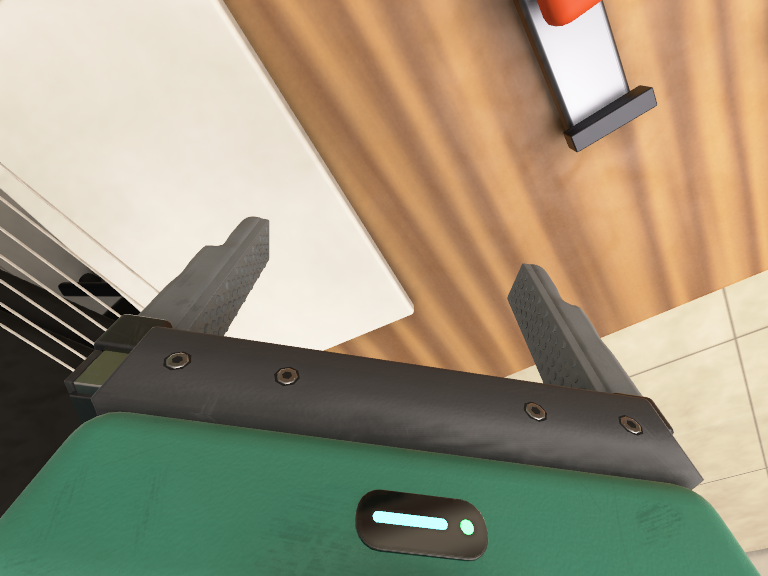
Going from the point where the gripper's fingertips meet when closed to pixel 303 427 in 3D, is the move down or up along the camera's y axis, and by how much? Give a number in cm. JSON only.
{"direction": "down", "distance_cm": 3.6}

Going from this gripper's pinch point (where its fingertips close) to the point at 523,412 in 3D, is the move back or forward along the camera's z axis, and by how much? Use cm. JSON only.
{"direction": "back", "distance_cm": 9.0}

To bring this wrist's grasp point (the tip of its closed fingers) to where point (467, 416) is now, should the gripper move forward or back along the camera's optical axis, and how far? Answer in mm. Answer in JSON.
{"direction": "back", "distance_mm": 94}

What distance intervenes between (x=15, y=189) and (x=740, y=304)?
180.8 centimetres

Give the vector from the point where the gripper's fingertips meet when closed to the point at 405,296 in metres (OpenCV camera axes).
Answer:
(0.015, 0.020, 0.181)

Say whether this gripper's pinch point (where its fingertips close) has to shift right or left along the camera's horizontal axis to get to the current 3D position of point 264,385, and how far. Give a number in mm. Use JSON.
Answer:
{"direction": "left", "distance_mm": 27}

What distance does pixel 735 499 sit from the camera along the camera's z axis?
6.399 ft

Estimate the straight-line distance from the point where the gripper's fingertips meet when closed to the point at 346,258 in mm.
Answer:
160

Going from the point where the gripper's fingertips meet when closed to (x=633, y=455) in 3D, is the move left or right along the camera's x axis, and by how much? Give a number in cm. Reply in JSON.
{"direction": "right", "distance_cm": 4.3}

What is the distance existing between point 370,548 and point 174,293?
87 mm

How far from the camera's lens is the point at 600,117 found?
240 mm

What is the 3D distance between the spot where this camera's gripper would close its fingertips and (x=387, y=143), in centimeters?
15.2

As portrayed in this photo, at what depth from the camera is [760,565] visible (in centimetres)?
221.5

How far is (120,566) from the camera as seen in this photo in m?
0.04

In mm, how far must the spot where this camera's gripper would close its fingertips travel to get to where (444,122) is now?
159

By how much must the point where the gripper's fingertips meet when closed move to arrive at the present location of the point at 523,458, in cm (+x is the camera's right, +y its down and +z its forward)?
(2.0, 4.3, -9.8)

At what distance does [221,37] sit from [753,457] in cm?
258.0

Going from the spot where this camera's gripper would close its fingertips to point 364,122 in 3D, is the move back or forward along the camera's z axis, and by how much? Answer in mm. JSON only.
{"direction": "forward", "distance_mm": 109}

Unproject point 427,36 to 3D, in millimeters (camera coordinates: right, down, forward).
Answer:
(29, -166, 242)

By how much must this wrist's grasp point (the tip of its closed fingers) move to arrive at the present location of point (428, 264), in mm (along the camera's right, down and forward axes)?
(36, -9, 174)
